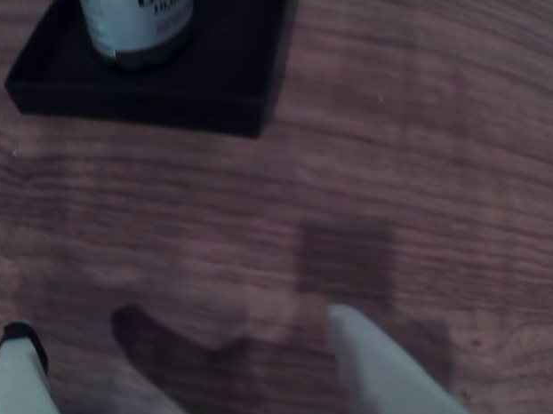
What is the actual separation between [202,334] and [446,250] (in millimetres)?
138

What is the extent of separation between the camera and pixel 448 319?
19.5cm

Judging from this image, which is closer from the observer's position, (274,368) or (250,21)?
(274,368)

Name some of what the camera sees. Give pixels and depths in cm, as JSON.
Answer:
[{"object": "box", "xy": [225, 73], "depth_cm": 24.1}]

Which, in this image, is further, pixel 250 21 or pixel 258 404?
pixel 250 21

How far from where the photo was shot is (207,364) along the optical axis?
0.595 feet

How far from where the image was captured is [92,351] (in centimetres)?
17.9

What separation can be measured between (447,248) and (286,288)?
0.304 feet

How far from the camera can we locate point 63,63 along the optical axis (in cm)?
24.0

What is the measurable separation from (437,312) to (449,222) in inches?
2.07

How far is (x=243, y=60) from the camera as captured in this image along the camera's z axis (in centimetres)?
24.5

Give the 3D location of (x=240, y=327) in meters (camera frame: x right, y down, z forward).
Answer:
(-0.017, 0.058, 0.189)

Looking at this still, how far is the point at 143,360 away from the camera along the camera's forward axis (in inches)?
7.07

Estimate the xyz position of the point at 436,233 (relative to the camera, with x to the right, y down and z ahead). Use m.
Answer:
(0.089, 0.015, 0.213)

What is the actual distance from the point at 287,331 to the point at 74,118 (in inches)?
7.13

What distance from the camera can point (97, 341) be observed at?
0.593 ft

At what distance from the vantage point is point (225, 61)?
0.244m
